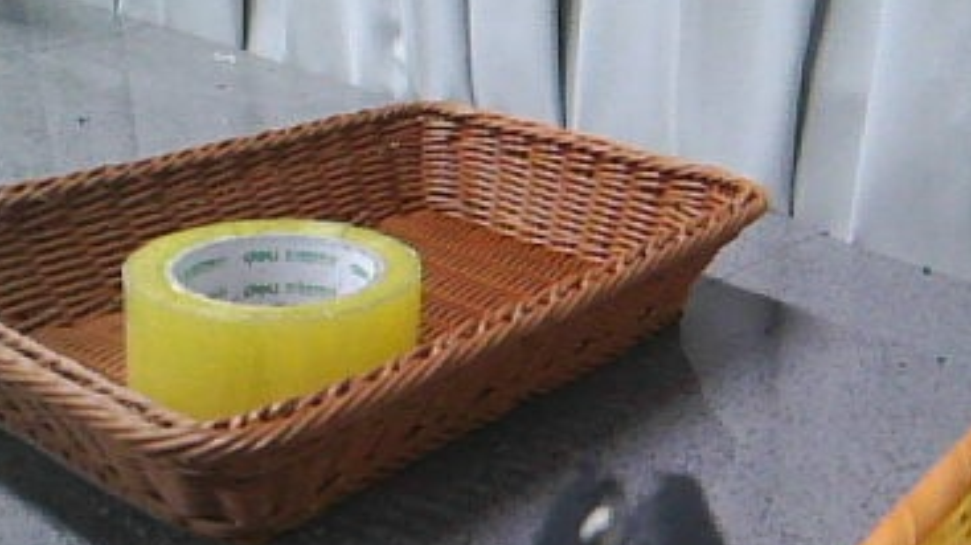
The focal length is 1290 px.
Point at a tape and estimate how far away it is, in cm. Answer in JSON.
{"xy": [250, 313], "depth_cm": 45.1}
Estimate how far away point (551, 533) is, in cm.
9.9
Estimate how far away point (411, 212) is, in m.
0.71
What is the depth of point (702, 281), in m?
0.68
